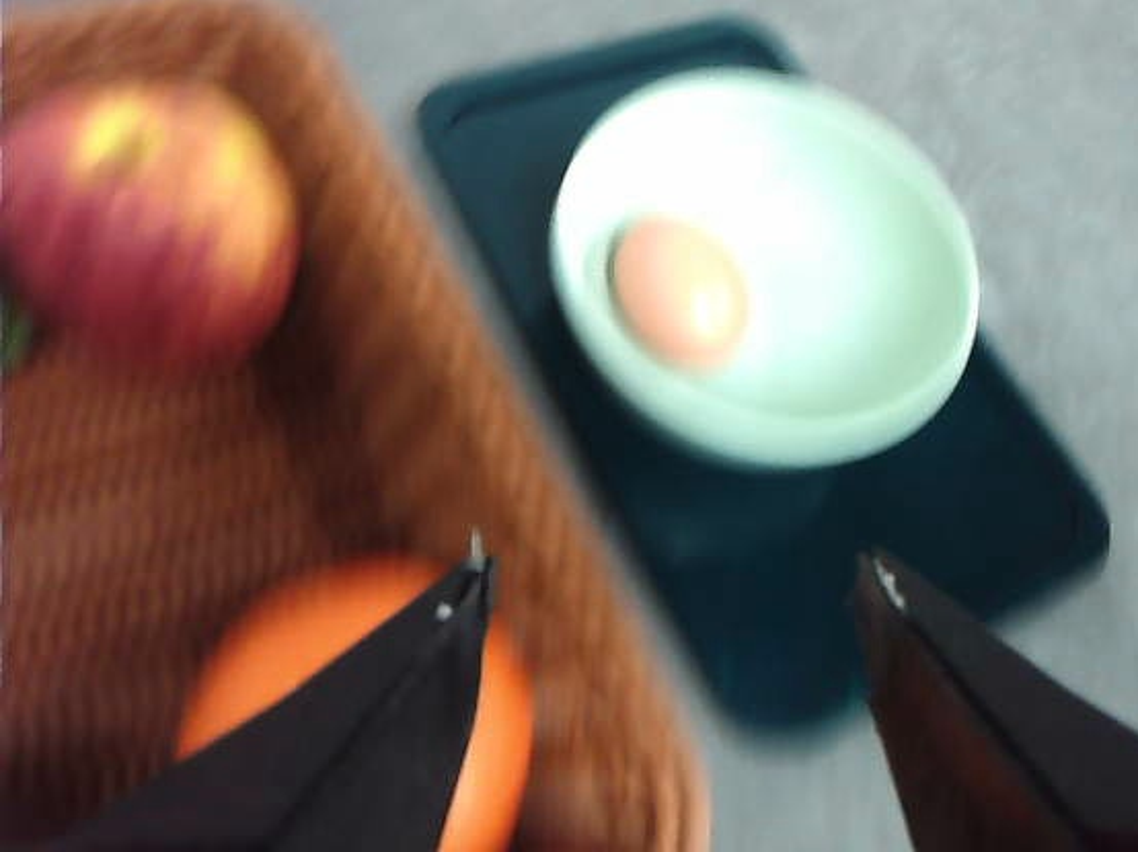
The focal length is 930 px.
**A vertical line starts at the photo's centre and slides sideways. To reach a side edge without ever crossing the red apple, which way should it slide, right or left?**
right

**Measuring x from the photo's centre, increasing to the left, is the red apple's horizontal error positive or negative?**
positive

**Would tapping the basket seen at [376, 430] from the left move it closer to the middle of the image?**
yes

